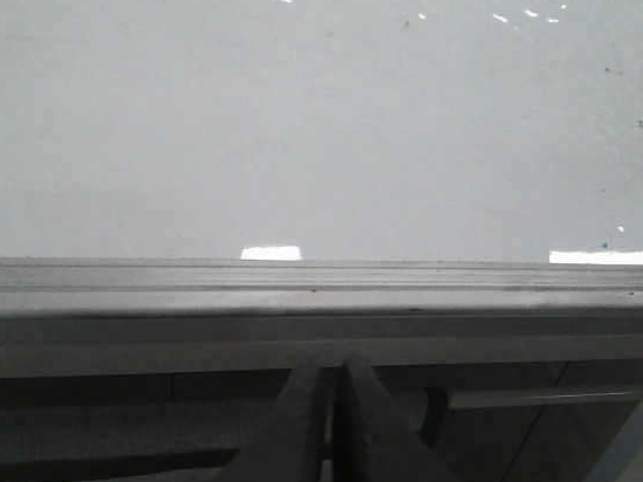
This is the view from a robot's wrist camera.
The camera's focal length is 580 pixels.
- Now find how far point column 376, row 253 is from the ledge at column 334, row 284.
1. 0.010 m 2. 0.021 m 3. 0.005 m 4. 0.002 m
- 2
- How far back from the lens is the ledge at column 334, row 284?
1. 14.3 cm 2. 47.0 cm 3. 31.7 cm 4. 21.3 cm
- 4
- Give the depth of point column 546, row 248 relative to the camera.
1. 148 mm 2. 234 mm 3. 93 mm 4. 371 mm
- 2
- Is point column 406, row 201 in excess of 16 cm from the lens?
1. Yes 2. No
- 1
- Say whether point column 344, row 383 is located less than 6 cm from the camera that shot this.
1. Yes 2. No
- 2
